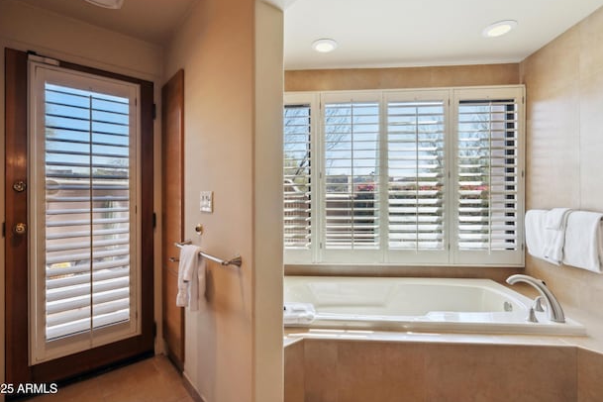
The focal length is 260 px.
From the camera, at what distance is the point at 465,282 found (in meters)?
2.20

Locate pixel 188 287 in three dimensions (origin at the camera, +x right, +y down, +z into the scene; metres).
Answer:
(-0.59, 0.45, 1.38)

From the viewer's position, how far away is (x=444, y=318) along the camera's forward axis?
157 centimetres

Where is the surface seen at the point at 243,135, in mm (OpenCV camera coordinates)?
(-255, -288, 1132)

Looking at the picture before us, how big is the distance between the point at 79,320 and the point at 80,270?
32 cm

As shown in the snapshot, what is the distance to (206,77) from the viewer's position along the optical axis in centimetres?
144

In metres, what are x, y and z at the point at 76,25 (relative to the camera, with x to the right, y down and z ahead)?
(-1.46, -1.14, 1.68)

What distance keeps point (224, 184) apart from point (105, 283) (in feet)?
4.04

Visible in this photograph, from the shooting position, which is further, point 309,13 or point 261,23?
point 309,13

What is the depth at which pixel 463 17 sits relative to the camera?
169 cm

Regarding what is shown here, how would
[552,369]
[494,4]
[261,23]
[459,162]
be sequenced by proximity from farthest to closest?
[459,162] → [494,4] → [552,369] → [261,23]

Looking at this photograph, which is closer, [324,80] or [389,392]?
[389,392]

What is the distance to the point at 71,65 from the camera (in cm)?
166

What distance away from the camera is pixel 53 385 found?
64.6 inches

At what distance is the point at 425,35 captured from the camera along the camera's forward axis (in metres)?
1.88

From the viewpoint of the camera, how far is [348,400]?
140cm

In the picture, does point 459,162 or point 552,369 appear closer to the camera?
point 552,369

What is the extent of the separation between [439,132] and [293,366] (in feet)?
6.84

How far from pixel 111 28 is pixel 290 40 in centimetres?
123

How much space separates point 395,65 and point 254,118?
183cm

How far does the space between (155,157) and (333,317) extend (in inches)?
67.2

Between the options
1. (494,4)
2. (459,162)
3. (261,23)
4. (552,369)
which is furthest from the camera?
(459,162)

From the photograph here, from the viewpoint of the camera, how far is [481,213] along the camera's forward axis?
2.20 metres
